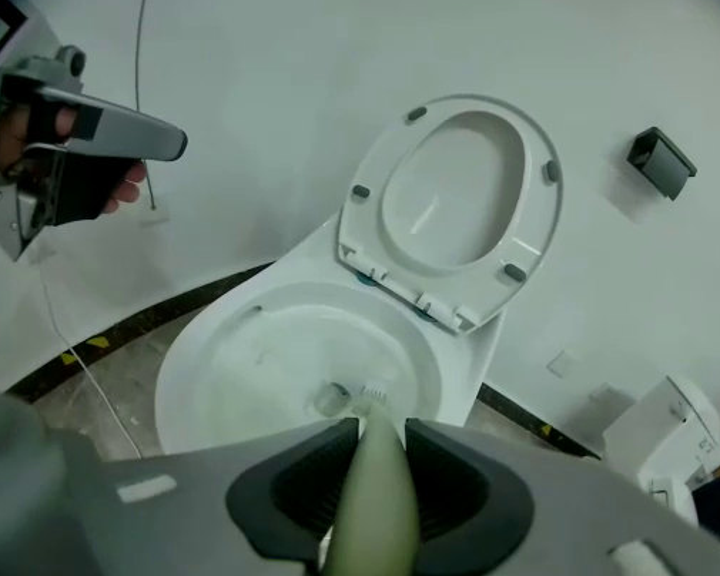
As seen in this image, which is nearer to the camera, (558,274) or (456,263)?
(456,263)

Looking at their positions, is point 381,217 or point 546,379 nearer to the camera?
point 381,217

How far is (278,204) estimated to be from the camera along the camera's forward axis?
34.35 inches

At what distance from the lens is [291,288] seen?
0.375 m

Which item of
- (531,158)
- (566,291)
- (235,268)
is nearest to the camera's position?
(531,158)

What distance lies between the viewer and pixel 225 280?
0.811m

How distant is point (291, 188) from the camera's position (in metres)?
0.875

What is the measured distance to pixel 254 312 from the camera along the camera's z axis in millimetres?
345

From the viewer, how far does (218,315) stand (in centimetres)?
28.6

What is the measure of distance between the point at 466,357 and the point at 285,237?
0.938 m

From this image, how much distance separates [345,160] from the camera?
0.767m

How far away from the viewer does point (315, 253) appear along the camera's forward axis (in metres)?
0.438

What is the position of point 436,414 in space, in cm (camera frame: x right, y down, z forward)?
(9.6, 16.0, 23.4)

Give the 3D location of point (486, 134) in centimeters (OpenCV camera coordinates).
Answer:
(21.5, -28.0, 30.8)

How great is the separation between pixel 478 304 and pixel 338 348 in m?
0.265

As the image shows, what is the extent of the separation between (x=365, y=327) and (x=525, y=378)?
667 millimetres

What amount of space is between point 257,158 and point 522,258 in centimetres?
83.8

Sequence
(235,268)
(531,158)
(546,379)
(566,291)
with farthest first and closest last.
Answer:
1. (235,268)
2. (546,379)
3. (566,291)
4. (531,158)

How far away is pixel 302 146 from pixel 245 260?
521 mm

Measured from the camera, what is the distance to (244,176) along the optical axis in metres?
0.687

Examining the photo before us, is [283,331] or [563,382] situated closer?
[283,331]

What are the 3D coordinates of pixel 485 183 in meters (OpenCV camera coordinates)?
(0.211, -0.187, 0.322)

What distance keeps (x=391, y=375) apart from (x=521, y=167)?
42.2 cm
